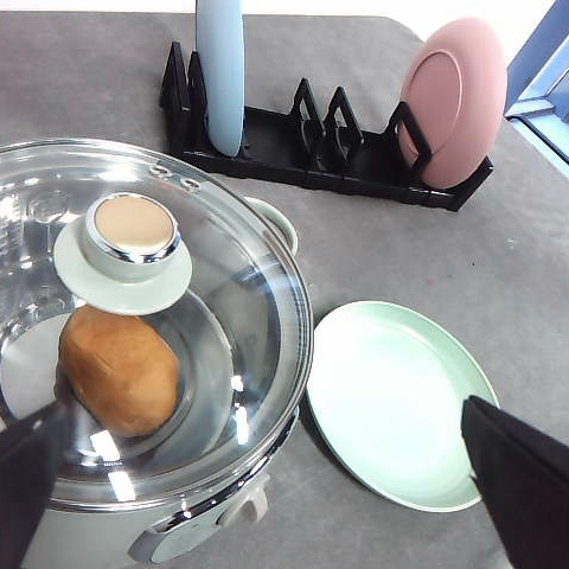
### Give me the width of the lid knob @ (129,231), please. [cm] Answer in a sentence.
The span of the lid knob @ (129,231) from edge to edge is 6.1 cm.

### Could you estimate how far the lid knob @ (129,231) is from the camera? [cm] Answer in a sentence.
Measured from the camera, the lid knob @ (129,231) is 26.7 cm away.

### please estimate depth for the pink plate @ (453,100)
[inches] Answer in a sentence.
In this image, the depth of the pink plate @ (453,100) is roughly 24.8 in.

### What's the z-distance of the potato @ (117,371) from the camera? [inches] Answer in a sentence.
From the viewpoint of this photo, the potato @ (117,371) is 12.8 in away.

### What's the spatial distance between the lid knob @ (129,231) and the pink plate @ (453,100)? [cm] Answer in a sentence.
The real-world distance between the lid knob @ (129,231) and the pink plate @ (453,100) is approximately 49.7 cm.

